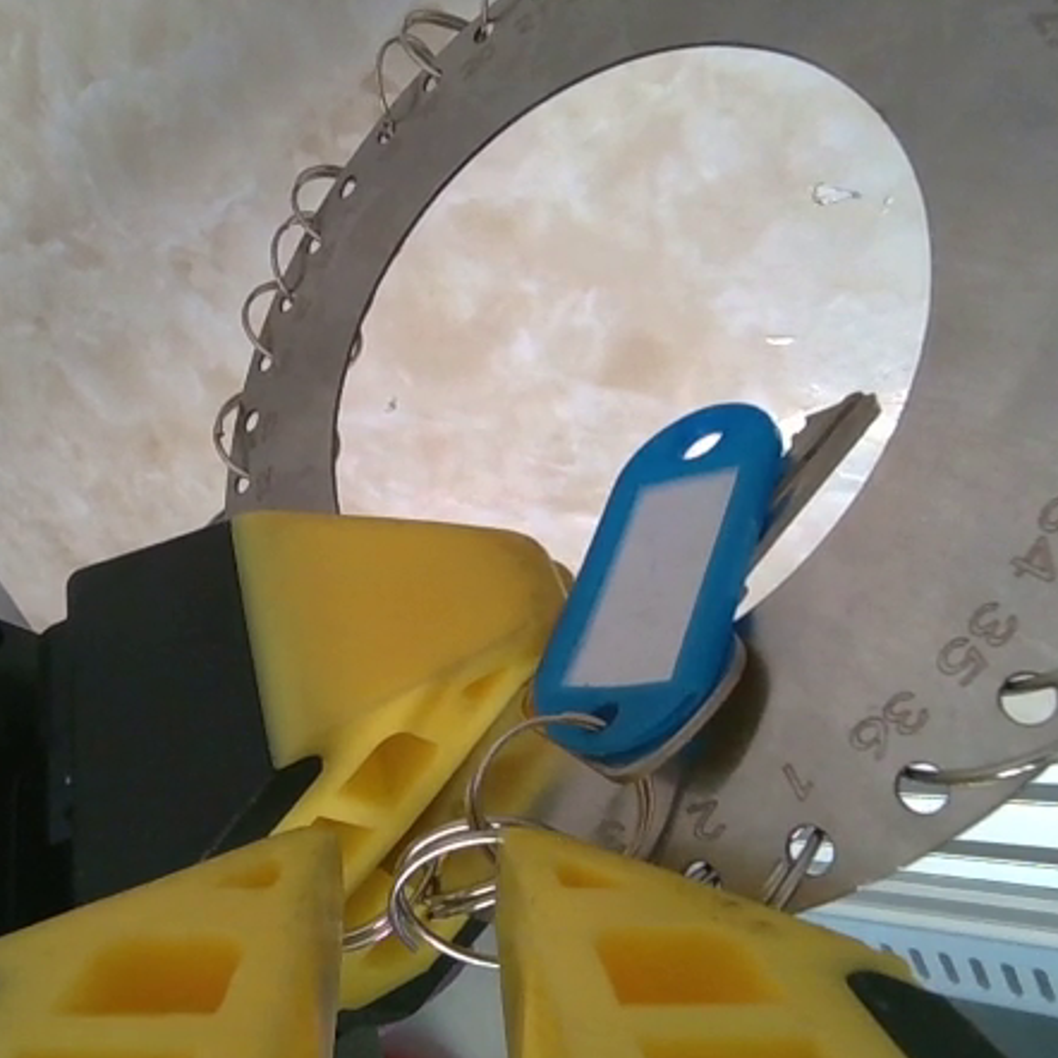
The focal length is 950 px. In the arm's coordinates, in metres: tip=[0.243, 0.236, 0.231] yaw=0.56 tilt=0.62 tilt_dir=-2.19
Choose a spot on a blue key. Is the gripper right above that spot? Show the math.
Blue key: pixel (666, 578)
Spot straight below the gripper: (532, 715)
Gap right in the image ≈ 0.010 m
Gap up in the image ≈ 0.021 m
Image right, in the arm's axes = (cos(yaw), sin(yaw)) = (cos(0.56), sin(0.56)) = (0.847, 0.531)
Image up, in the arm's axes = (-sin(yaw), cos(yaw)) = (-0.531, 0.847)
Move = gap right · image right + gap up · image up = 0.010 · (0.847, 0.531) + 0.021 · (-0.531, 0.847) = (-0.003, 0.023) m
Goal = tip + move = (0.243, 0.236) + (-0.003, 0.023) = (0.240, 0.259) m
Length of the move = √((-0.003)² + 0.023²) = 0.023 m
Lined up (within 0.02 m)? 0.023 ≥ 0.02, so no
